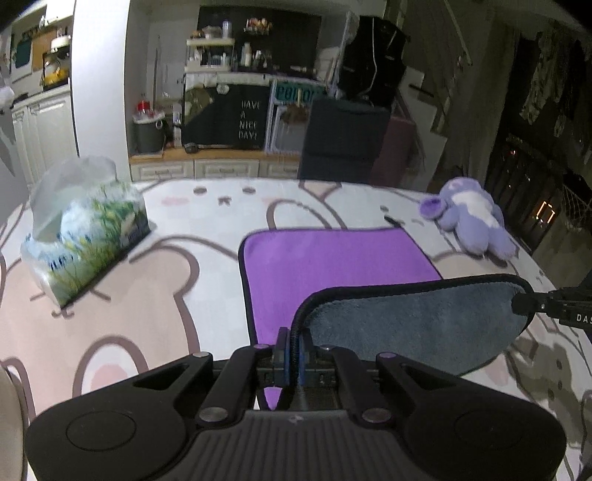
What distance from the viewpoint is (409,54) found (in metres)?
1.46

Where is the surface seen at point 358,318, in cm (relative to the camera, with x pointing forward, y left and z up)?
(18.0, -4.2, -3.1)

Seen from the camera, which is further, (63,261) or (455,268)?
(455,268)

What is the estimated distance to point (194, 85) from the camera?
1486 mm

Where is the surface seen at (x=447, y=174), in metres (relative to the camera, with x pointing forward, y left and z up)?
(2.554, -1.659, 1.050)

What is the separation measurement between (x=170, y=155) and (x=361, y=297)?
200.5 cm

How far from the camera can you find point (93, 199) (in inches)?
10.18

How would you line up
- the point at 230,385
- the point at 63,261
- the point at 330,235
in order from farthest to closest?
the point at 330,235
the point at 63,261
the point at 230,385

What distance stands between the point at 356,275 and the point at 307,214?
150 millimetres

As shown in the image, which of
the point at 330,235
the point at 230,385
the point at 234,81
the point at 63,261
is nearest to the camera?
the point at 230,385

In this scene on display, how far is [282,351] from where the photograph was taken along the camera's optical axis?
108 millimetres

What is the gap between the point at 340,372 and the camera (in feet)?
0.28

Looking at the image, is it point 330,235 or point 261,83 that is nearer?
point 330,235

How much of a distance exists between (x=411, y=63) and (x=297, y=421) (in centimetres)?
233.0

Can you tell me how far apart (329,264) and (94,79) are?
2.00 meters

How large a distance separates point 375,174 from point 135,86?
75.20 inches

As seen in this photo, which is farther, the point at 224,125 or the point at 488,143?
the point at 488,143

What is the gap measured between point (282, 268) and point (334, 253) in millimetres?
81

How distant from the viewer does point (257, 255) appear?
0.35 metres

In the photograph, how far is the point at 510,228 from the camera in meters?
2.19

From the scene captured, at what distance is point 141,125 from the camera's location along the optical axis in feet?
5.04

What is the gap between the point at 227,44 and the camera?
4.384 ft

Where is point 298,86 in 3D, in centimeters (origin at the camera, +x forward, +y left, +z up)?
(159.5, -2.5, 126.3)
